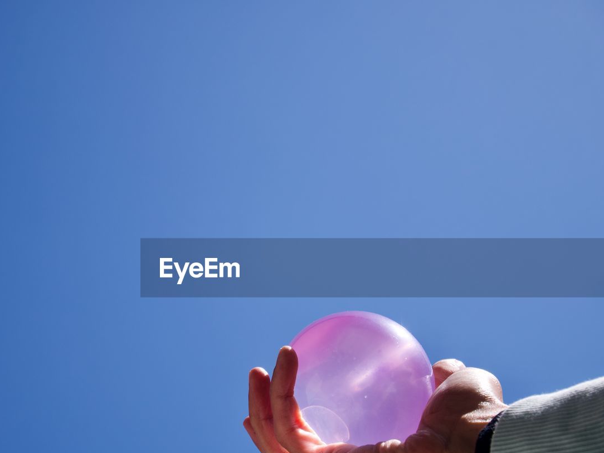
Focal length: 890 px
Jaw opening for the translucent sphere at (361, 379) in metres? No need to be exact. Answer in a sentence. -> A gripper closing on the translucent sphere at (361, 379) needs an opening of about 0.08 m.
